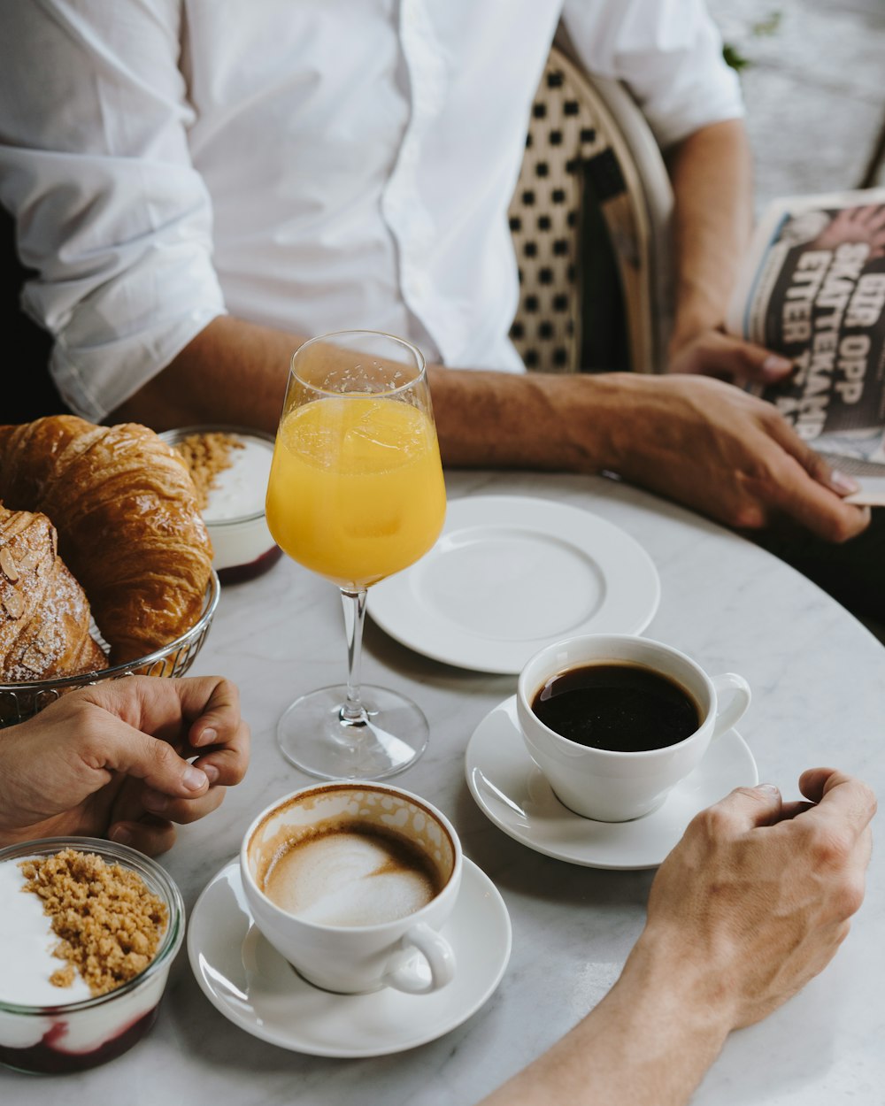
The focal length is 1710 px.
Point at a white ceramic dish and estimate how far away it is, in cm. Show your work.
Pixel: (327, 1012)
Endpoints: (194, 972), (499, 979)
Apparent span = √((499 - 194)² + (979 - 972)²) = 305 px
Actual span ≈ 12.9 cm
Distance = focal length · actual span / apparent span = 1710 · 12.9 / 305 = 72.3 cm
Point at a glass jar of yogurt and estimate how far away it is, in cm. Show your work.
Pixel: (237, 503)
Endpoints: (227, 426), (248, 579)
Apparent span = √((248 - 227)² + (579 - 426)²) = 154 px
Actual span ≈ 8.8 cm
Distance = focal length · actual span / apparent span = 1710 · 8.8 / 154 = 97.7 cm
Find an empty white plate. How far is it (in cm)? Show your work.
Pixel: (516, 584)
Endpoints: (367, 606), (653, 564)
Apparent span = √((653 - 367)² + (606 - 564)²) = 289 px
Actual span ≈ 16.7 cm
Distance = focal length · actual span / apparent span = 1710 · 16.7 / 289 = 98.8 cm
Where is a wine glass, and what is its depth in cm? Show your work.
Pixel: (357, 526)
Endpoints: (353, 779), (359, 331)
Apparent span = √((359 - 353)² + (779 - 331)²) = 448 px
Actual span ≈ 22.0 cm
Distance = focal length · actual span / apparent span = 1710 · 22.0 / 448 = 84.0 cm
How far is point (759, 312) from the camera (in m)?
1.162
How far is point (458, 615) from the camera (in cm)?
96.3
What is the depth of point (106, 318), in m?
1.122
